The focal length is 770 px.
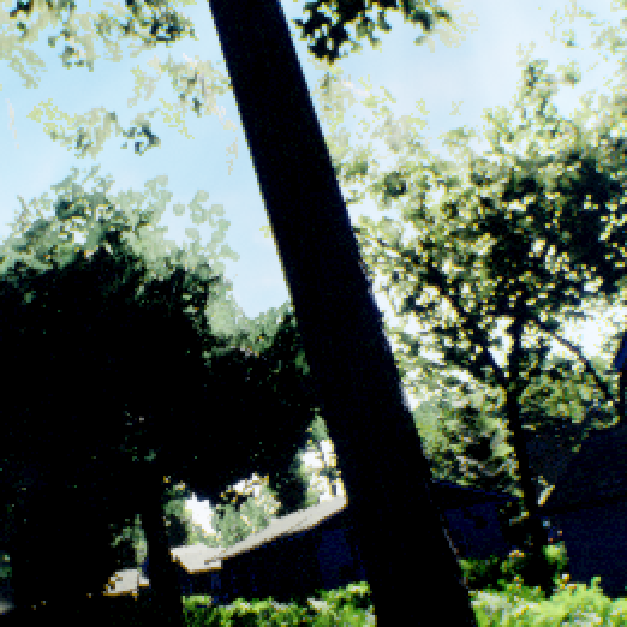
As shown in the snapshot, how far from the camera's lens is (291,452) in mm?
44002

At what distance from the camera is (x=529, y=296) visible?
134ft

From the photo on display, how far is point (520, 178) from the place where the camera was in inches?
1516

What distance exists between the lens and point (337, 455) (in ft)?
17.7

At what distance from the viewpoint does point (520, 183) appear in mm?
41669

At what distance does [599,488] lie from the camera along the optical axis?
24.3 meters

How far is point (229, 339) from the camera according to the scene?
39.7 meters

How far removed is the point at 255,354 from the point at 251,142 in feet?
116

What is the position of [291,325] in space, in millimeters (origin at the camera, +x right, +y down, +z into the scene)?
(-1334, 848, 39663)

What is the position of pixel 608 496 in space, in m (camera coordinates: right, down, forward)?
(8.50, 5.55, 23.51)

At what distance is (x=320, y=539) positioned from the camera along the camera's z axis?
122 ft

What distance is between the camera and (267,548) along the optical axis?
44.0 m

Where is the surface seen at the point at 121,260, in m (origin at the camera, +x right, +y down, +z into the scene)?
(-10.01, -2.52, 39.03)
